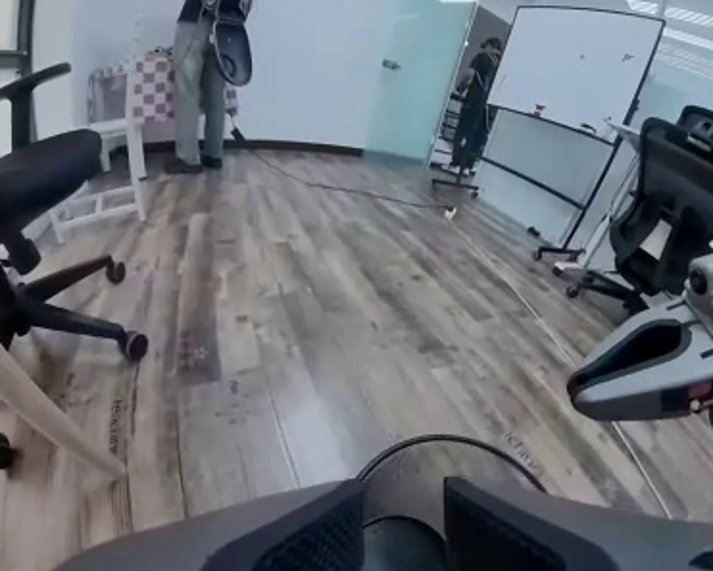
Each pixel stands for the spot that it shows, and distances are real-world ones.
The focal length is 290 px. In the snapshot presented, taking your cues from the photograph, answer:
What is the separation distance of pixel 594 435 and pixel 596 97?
1.947 metres

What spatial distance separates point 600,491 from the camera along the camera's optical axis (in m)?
0.413

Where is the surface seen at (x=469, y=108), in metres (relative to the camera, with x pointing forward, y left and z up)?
(2.985, -1.205, 2.064)

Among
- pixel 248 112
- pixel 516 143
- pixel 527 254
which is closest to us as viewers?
pixel 527 254

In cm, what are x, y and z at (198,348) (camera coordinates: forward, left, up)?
(66.5, 38.5, -14.1)

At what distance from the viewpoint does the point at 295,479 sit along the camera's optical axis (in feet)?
1.426

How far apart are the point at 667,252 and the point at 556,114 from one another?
4.254 feet

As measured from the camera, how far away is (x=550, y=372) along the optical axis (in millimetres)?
752

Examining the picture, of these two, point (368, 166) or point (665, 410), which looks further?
point (368, 166)

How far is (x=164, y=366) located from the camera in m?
0.603

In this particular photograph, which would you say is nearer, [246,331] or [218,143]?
[246,331]

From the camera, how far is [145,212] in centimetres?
133.3

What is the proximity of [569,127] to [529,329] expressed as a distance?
1509 millimetres

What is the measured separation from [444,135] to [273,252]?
3244 millimetres

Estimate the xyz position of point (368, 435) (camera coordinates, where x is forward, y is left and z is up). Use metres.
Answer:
(0.526, -0.017, -0.296)

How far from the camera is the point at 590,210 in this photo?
1560 millimetres

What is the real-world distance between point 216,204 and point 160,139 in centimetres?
184.7

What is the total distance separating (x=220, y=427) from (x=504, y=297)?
3.605ft

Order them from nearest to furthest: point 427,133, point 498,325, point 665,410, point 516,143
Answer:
1. point 665,410
2. point 498,325
3. point 516,143
4. point 427,133

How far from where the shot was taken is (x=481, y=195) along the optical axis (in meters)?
2.702

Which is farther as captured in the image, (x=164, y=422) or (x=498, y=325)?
(x=498, y=325)

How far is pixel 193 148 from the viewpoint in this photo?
6.384ft

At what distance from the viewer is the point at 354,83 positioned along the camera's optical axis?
2.808m
